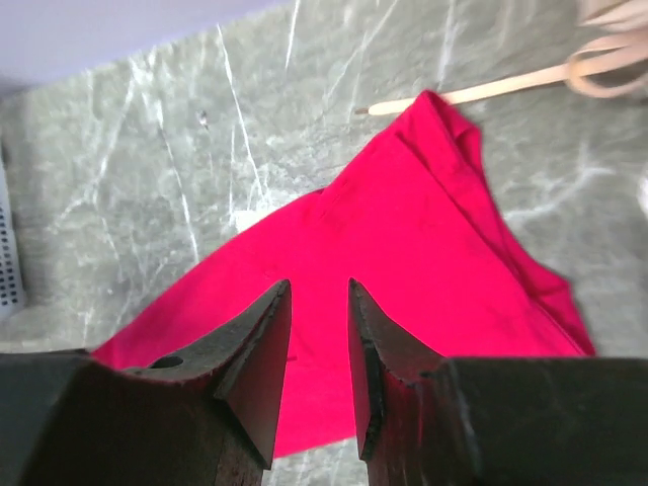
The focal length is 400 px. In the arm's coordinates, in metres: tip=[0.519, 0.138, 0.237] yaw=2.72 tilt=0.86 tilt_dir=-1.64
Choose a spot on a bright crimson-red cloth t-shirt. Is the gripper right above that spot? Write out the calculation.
Bright crimson-red cloth t-shirt: pixel (408, 223)
Where the gripper would land: (420, 244)
Error right in the image ≈ -0.010 m
Error up in the image ≈ 0.018 m
Image right, in the arm's axes = (cos(yaw), sin(yaw)) = (cos(2.72), sin(2.72)) = (-0.912, 0.409)
Image up, in the arm's axes = (-sin(yaw), cos(yaw)) = (-0.409, -0.912)
Move = error right × image right + error up × image up = -0.010 × (-0.912, 0.409) + 0.018 × (-0.409, -0.912) = (0.002, -0.021) m
Target = tip + move = (0.519, 0.138) + (0.002, -0.021) = (0.521, 0.117) m
Length of the move = √(0.002² + (-0.021)²) = 0.021 m
Lined up (within 0.02 m)? 0.021 ≥ 0.02, so no
